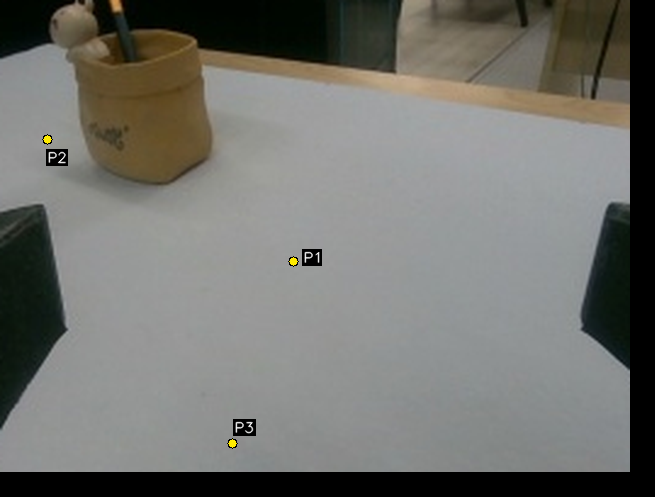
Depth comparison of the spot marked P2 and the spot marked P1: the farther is the spot marked P2.
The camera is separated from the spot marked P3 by eighteen centimetres.
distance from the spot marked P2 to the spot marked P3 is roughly thirty-two centimetres
